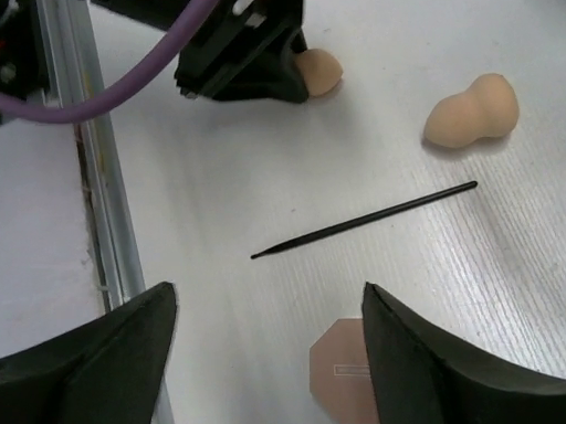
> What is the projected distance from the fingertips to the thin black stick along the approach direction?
4.9 inches.
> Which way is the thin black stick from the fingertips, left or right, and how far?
Right by 4.0 inches.
